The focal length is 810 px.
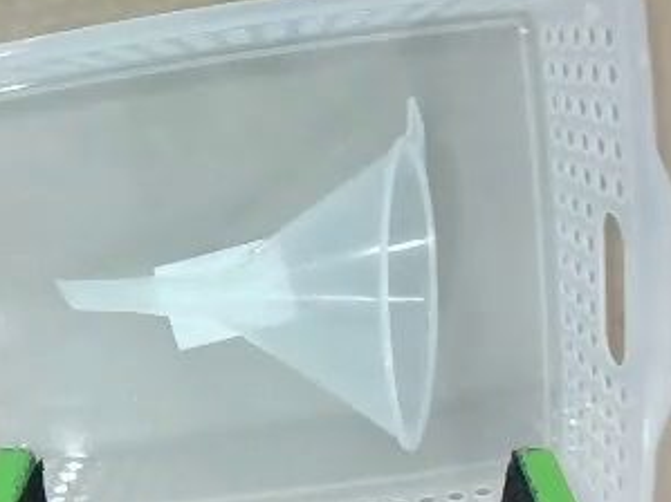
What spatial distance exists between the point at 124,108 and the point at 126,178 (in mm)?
26

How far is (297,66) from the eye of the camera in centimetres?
29.1

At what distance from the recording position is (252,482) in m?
0.332

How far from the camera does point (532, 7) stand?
0.277 m

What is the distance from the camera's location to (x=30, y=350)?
311mm

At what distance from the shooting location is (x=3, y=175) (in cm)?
29.2

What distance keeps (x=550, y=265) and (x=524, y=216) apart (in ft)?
0.078

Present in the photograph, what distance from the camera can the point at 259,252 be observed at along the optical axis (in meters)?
0.307

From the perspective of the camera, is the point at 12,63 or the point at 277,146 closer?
the point at 12,63

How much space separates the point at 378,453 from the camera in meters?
0.333

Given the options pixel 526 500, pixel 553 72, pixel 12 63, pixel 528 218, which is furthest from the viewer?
pixel 528 218

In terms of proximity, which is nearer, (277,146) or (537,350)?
(277,146)

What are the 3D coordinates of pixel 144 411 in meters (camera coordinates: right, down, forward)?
(-0.077, 0.066, 0.320)

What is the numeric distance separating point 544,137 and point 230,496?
19.6 cm

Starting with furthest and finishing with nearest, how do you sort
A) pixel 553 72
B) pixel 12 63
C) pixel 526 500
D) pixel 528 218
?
pixel 528 218 → pixel 553 72 → pixel 12 63 → pixel 526 500

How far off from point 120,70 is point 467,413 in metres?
0.195

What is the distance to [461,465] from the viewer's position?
1.106 feet

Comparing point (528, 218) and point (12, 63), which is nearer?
point (12, 63)

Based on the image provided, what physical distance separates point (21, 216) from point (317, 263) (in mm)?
116

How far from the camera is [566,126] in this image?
286 millimetres

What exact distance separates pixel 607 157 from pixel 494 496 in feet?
0.497

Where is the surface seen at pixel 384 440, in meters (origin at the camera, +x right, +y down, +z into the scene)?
(0.021, 0.079, 0.331)

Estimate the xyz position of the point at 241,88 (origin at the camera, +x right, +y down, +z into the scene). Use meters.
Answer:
(-0.034, -0.060, 0.292)
